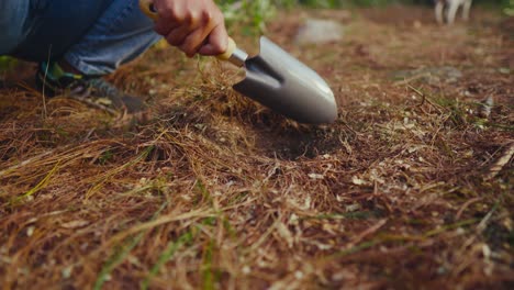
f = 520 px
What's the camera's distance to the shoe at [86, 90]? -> Depth: 43.0 inches.
